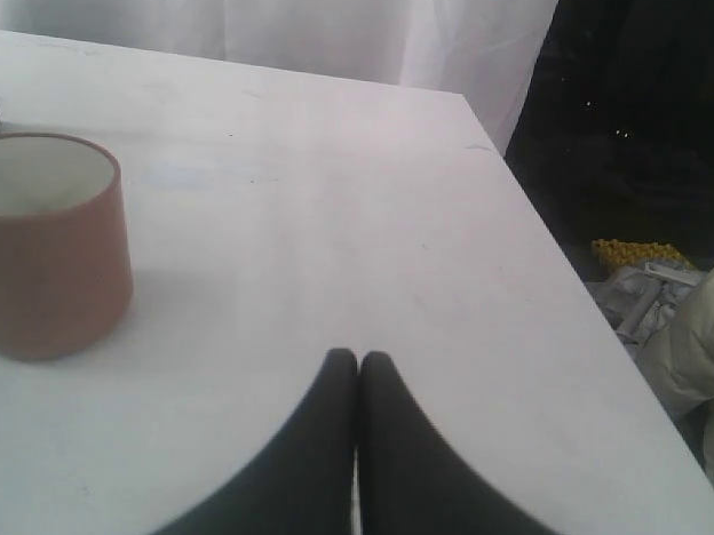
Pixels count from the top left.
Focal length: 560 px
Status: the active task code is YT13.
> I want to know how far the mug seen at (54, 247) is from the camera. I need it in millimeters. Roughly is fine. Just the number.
257
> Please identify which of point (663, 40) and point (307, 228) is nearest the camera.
point (307, 228)
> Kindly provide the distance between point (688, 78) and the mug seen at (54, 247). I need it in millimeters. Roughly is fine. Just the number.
2064
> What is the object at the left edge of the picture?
A reddish-brown cup
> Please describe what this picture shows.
A reddish-brown cup with a pale interior stands at the left on a white table, with dark gripper fingertips at the bottom and a dim area containing a yellow item beyond the table's right edge.
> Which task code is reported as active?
The active task code is YT13.
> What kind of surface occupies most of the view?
A plain white tabletop
